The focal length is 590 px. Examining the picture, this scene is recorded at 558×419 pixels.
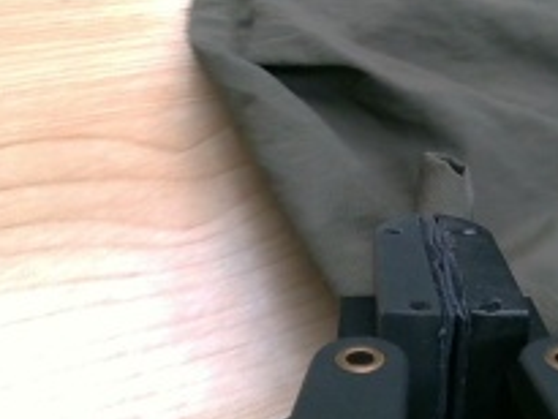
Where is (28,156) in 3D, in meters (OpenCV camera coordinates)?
(-0.068, -0.014, 0.177)

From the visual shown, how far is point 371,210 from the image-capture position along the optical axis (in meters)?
0.17

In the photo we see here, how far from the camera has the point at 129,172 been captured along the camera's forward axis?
176mm

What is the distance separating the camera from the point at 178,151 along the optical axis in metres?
0.18

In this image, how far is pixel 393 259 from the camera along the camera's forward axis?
93 millimetres

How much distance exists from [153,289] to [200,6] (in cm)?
9.7

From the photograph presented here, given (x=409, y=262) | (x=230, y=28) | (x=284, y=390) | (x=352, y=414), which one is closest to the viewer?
(x=352, y=414)

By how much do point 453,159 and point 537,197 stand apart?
0.108 feet

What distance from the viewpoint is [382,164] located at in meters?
0.18

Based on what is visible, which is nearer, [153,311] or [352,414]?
[352,414]

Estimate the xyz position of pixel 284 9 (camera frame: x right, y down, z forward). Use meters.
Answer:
(0.003, -0.065, 0.196)

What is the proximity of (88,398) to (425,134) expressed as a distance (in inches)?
4.68

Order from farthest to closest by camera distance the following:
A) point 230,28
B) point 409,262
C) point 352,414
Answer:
point 230,28
point 409,262
point 352,414

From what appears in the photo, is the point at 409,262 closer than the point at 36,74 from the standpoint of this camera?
Yes

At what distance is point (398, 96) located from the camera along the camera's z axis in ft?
0.60

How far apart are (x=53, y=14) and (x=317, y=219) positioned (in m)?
0.11

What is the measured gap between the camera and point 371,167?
0.586ft

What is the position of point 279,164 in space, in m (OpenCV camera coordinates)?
(0.001, -0.013, 0.171)

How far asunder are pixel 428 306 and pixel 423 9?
149 millimetres

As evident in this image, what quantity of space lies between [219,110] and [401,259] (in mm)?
110

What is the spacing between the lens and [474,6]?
7.83 inches

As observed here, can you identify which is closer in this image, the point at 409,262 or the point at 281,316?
the point at 409,262

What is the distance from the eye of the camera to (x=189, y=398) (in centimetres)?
14.8
